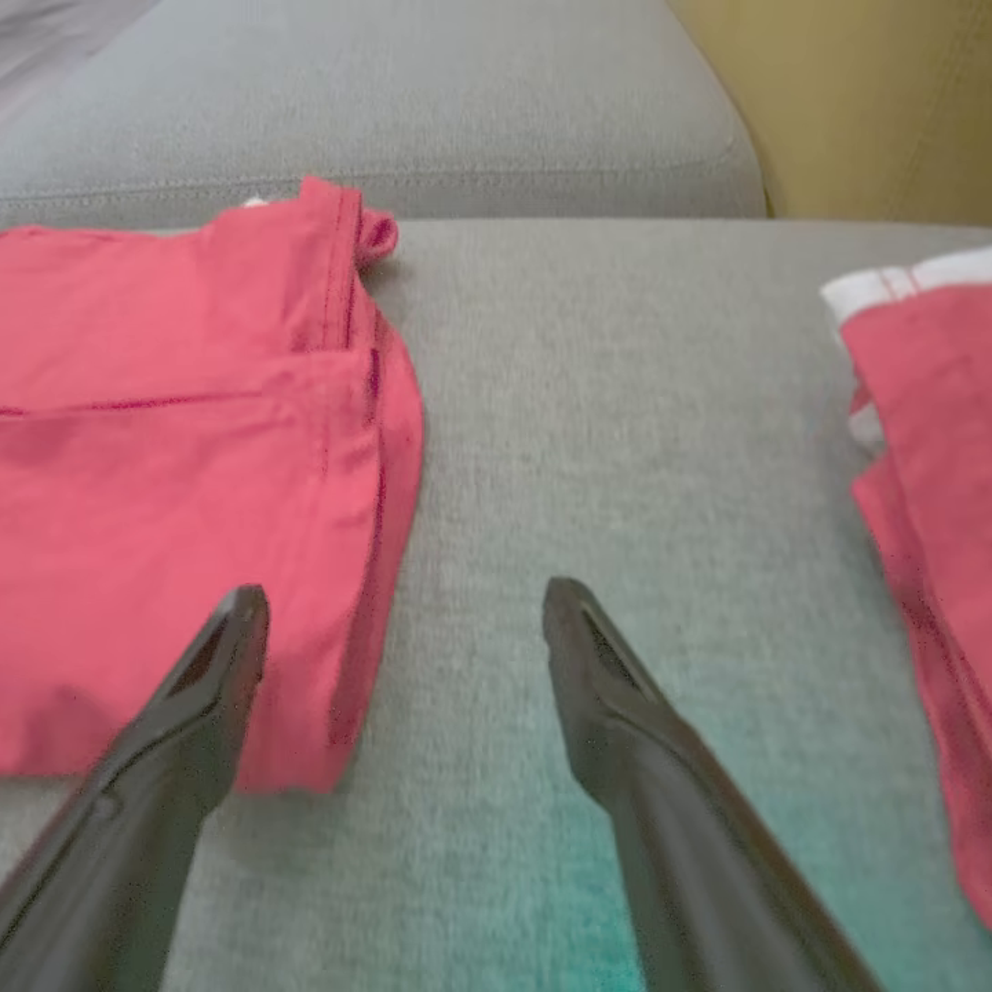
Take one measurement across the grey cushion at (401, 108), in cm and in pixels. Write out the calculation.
Actual size: about 48.1 cm
Endpoints: (21, 118), (728, 101)
Size in the image = sqrt((728 - 21)^2 + (118 - 101)^2) = 707 px
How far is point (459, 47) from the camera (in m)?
0.464
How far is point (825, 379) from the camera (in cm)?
17.7
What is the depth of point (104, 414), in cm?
16.9
